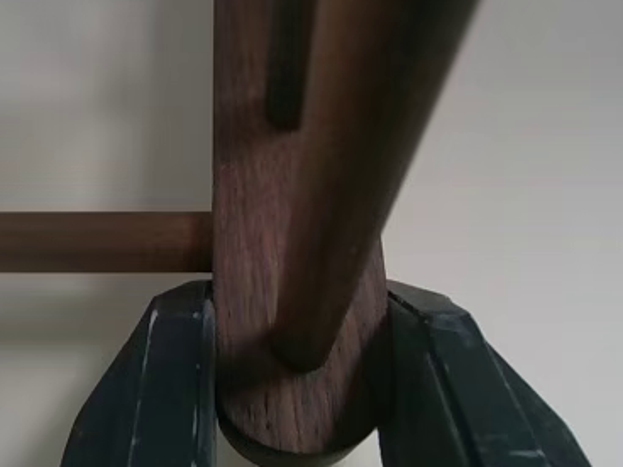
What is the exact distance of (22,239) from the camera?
0.323ft

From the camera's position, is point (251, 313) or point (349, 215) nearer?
point (349, 215)

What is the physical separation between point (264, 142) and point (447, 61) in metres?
0.056

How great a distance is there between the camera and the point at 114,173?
13.3 cm

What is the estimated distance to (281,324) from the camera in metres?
0.080

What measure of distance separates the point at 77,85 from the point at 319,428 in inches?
3.86

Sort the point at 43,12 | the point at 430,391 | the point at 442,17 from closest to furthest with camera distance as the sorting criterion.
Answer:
1. the point at 442,17
2. the point at 430,391
3. the point at 43,12

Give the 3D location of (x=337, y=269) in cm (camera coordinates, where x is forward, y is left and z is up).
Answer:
(6.6, -0.2, -0.4)

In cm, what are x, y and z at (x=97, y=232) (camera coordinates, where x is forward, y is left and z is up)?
(9.9, 3.3, 0.0)

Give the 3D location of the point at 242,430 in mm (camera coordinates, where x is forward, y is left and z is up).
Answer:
(82, 8, -24)

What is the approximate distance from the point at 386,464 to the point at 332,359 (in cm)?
1.5

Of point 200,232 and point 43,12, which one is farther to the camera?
point 43,12

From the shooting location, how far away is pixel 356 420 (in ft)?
0.273

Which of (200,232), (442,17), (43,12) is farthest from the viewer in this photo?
(43,12)

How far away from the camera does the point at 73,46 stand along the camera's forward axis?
147 millimetres

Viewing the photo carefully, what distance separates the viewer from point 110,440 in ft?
0.214

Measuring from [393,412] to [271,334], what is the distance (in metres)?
0.018

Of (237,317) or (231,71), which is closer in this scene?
(237,317)

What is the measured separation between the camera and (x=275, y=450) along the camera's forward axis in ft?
0.267

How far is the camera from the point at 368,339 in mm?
87

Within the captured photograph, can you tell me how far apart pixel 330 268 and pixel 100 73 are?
10.1 centimetres

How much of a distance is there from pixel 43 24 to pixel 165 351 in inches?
4.25

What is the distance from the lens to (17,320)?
0.116m
